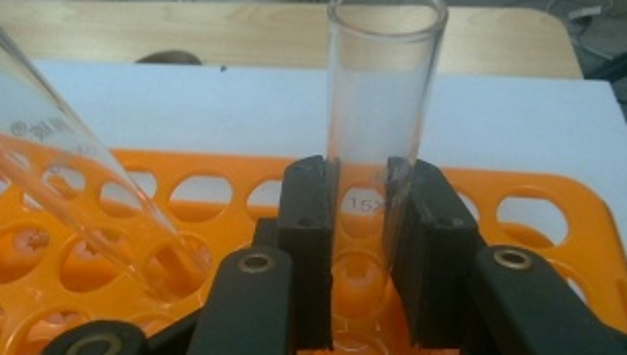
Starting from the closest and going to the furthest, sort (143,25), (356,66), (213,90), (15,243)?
(356,66), (15,243), (213,90), (143,25)

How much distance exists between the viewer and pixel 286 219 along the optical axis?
0.08 metres

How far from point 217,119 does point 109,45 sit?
0.14 meters

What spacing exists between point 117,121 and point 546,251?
0.20m

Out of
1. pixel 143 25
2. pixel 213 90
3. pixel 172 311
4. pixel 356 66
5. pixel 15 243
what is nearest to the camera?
pixel 356 66

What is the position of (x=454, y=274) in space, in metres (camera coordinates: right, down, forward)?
(0.024, 0.017, 0.075)

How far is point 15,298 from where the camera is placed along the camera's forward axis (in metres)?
0.11

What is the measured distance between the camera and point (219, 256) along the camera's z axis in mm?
100

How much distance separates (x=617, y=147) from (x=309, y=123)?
139 millimetres

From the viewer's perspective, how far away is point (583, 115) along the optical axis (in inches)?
8.14

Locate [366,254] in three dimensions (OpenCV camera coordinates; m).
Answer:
(0.011, 0.015, 0.087)

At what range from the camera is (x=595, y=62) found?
1340 millimetres

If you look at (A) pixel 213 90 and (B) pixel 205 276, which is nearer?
(B) pixel 205 276

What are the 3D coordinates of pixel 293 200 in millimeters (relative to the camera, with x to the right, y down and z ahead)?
(-4, 5, 84)

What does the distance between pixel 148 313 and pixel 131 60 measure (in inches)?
9.29

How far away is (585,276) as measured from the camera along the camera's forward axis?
0.10m

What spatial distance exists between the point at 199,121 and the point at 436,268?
0.551ft

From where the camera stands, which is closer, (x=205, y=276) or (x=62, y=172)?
(x=62, y=172)

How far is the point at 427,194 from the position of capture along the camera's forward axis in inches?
3.24

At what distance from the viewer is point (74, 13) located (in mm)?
335

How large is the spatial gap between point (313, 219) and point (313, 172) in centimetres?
1.9

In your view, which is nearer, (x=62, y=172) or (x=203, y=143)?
(x=62, y=172)

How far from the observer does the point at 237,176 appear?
0.12 m
